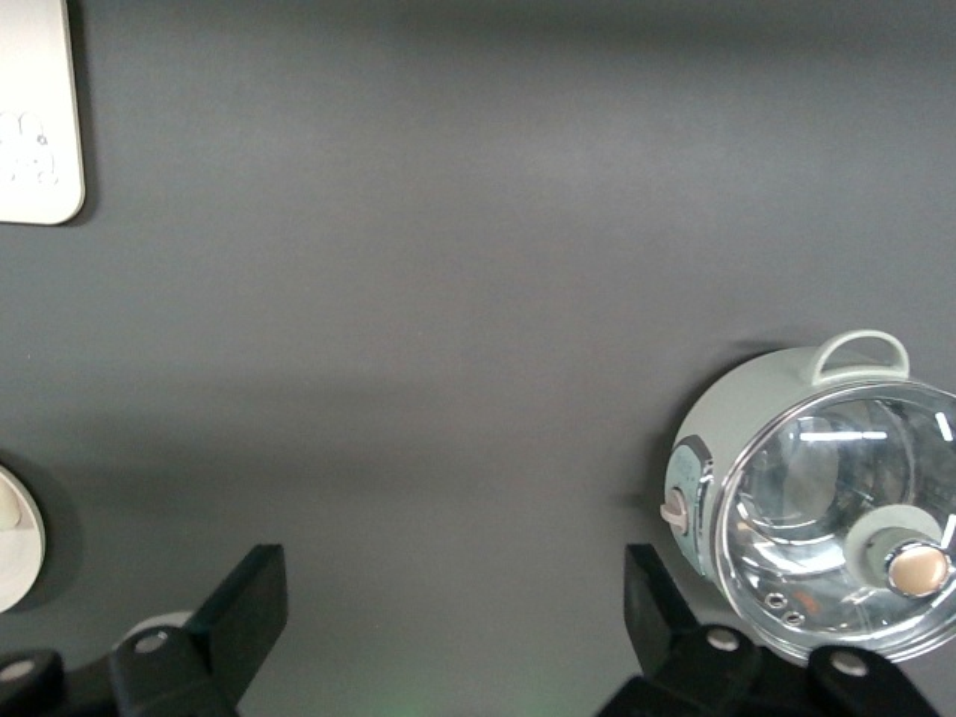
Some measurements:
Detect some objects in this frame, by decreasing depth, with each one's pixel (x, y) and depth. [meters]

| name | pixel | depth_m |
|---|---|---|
| white electric cooking pot | [814, 487] | 0.538 |
| white rectangular board | [41, 159] | 0.527 |

